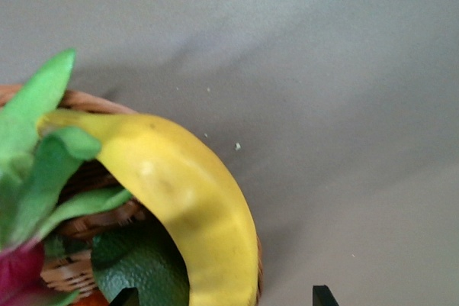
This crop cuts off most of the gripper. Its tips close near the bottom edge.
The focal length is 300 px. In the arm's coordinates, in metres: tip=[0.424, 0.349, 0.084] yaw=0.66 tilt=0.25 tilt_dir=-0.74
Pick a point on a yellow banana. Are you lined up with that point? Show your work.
Yellow banana: at (200, 229)
Going straight down, the gripper lands at: (226, 291)
Error right in the image: about -0.008 m
Error up in the image: about 0.055 m
Image right, in the arm's axes = (cos(yaw), sin(yaw)) = (cos(0.66), sin(0.66)) = (0.790, 0.613)
Image up, in the arm's axes = (-sin(yaw), cos(yaw)) = (-0.613, 0.790)
Move = error right * image right + error up * image up = -0.008 * (0.790, 0.613) + 0.055 * (-0.613, 0.790) = (-0.040, 0.039) m
Target = tip + move = (0.424, 0.349) + (-0.040, 0.039) = (0.384, 0.388) m
Length of the move = sqrt((-0.040)^2 + 0.039^2) = 0.056 m
Lined up (within 0.02 m)? 0.056 >= 0.02, so no
